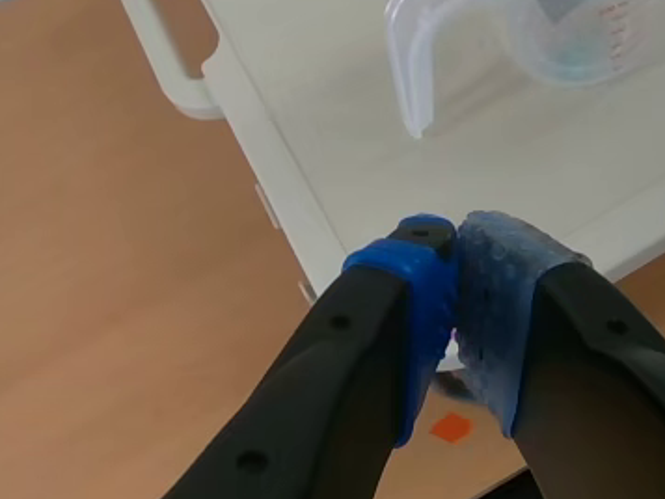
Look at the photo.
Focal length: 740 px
<question>Of the surface at [12, 293] and the surface at [379, 133], which is a longer way from the camera? Reply in plain English.</question>
<answer>The surface at [12, 293] is deeper.</answer>
<question>depth from camera for the surface at [589, 203]
Roughly is fine. Reply in plain English.</question>
<answer>Looks like 13 in.</answer>
<question>Can you tell how far the surface at [522, 38] is from the camera? Roughly is fine. Reply in plain English.</question>
<answer>12 in or so.</answer>
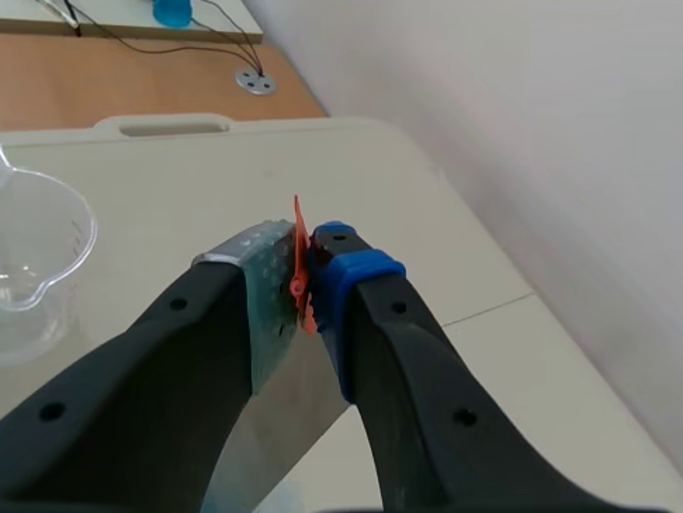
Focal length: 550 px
<question>Of the surface at [554, 413] and the orange handle @ [301, 255], which is a longer way from the camera? Reply in plain English.</question>
<answer>The surface at [554, 413] is deeper.</answer>
<question>depth from camera for the surface at [364, 342]
Roughly is fine. Reply in plain English.</question>
<answer>Looks like 4 in.</answer>
<question>Can you tell how far the surface at [246, 16] is from the camera? Roughly is fine. Reply in plain English.</question>
<answer>43 in or so.</answer>
